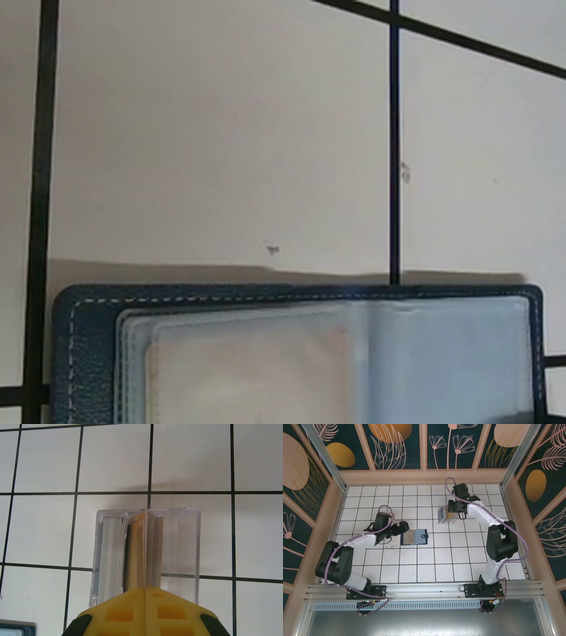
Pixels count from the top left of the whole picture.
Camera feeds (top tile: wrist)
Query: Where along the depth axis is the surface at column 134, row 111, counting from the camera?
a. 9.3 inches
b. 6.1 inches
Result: b
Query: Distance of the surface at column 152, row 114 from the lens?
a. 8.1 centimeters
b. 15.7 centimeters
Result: b
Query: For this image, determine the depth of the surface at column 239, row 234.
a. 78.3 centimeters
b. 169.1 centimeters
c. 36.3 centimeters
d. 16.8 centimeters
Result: d
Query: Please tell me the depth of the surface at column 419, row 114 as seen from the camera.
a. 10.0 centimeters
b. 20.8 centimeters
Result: b
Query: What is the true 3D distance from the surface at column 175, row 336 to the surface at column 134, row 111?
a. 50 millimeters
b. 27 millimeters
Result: a
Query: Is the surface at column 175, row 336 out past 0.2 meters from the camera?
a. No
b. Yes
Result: a
